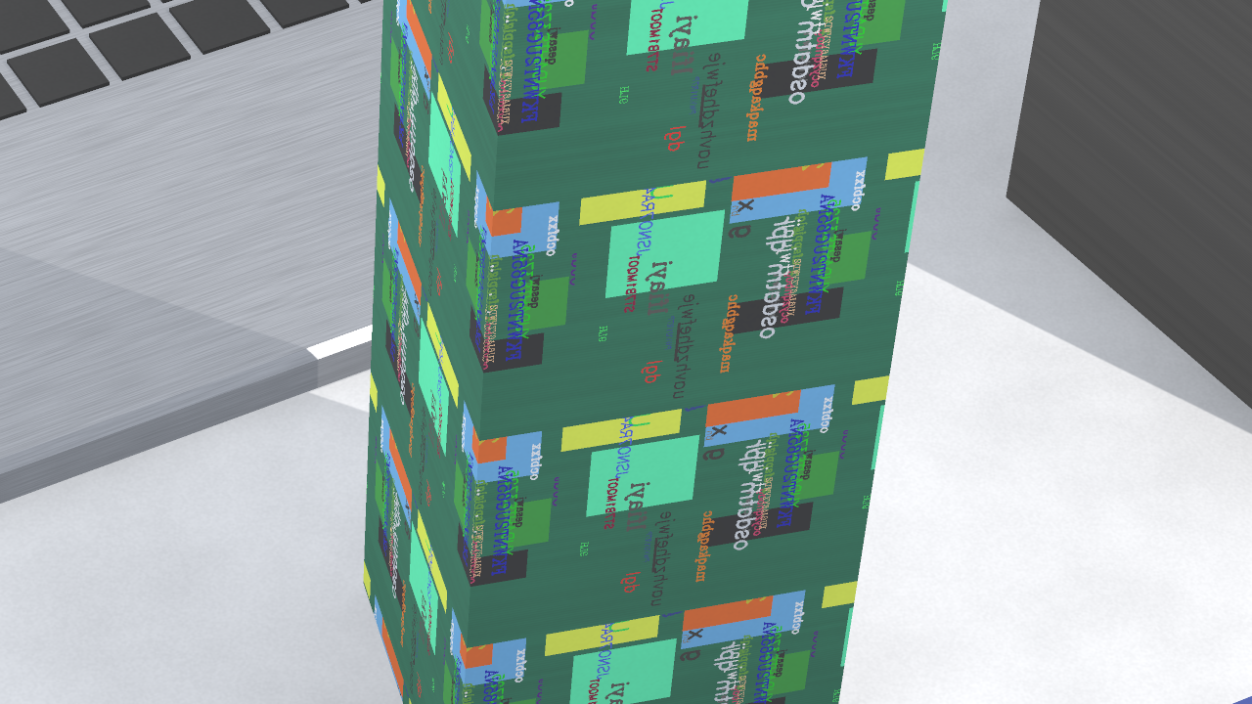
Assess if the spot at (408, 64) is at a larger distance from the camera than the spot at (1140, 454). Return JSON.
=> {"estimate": false}
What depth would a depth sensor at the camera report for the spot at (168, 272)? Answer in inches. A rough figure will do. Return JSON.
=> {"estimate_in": 33}
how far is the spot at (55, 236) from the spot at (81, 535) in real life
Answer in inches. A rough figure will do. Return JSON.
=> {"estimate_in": 3}
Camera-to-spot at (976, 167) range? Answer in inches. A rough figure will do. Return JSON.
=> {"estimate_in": 35}
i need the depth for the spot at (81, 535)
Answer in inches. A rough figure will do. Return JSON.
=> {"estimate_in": 32}
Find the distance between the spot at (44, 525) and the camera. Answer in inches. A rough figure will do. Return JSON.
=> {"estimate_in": 32}
